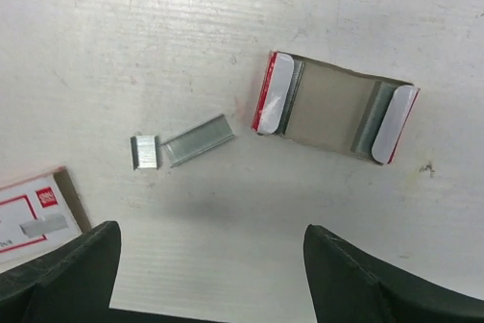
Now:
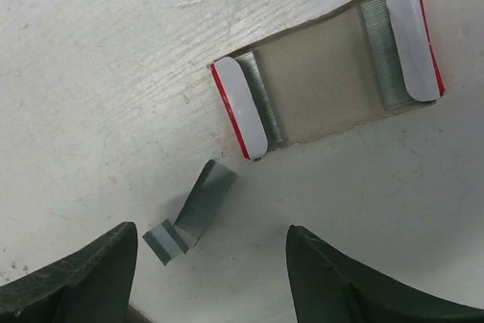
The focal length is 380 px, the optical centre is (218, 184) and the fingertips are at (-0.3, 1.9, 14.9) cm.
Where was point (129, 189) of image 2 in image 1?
[142, 95]
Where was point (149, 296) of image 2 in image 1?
[97, 187]
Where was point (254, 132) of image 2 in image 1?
[274, 115]
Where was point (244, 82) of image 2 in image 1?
[289, 79]
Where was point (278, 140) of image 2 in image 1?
[280, 130]
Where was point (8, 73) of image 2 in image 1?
out of view
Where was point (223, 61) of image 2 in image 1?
[285, 56]
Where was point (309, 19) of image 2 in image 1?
[346, 68]
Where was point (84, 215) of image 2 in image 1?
[85, 92]
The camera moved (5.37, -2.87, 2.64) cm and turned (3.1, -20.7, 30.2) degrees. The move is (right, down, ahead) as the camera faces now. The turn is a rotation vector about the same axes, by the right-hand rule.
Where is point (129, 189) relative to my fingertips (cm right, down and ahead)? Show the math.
Match in image 1: (142, 95)
Lens distortion: small
Corrected for the turn = (142, 95) rotated by (-3.1, 20.7, -30.2) degrees = (246, 131)
Shift in x = 246 - 129 = 117 px
Pixels from centre = 246 - 218 = 28 px
Depth = (focal length × move right - pixels from centre × move ahead) / shift = (380 × 5.37 - 28 × 2.64) / 117 = (2040.6 - 73.92) / 117 = 1966.68 / 117 = 16.8 cm
Right of the camera = (x - centre x) × depth / focal length = (129 - 218) × 16.8 / 380 = -3.9 cm
Down from the camera = (y - centre y) × depth / focal length = (189 - 184) × 16.8 / 380 = 0.2 cm
Offset = (right, down, depth) - fingertips = (-3.9, 0.2, 16.8) - (-0.3, 1.9, 14.9) = (-3.6, -1.7, 1.9) cm
Between the fingers? no
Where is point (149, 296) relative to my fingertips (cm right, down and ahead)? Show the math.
Match in image 1: (97, 187)
Lens distortion: small
Corrected for the turn = (97, 187) rotated by (-3.1, 20.7, -30.2) degrees = (254, 230)
Shift in x = 254 - 149 = 105 px
Pixels from centre = 254 - 218 = 36 px
Depth = (focal length × move right - pixels from centre × move ahead) / shift = (380 × 5.37 - 36 × 2.64) / 105 = (2040.6 - 95.04) / 105 = 1945.56 / 105 = 18.5 cm
Right of the camera = (x - centre x) × depth / focal length = (149 - 218) × 18.5 / 380 = -3.4 cm
Down from the camera = (y - centre y) × depth / focal length = (296 - 184) × 18.5 / 380 = 5.5 cm
Offset = (right, down, depth) - fingertips = (-3.4, 5.5, 18.5) - (-0.3, 1.9, 14.9) = (-3.1, 3.6, 3.6) cm
Between the fingers? no
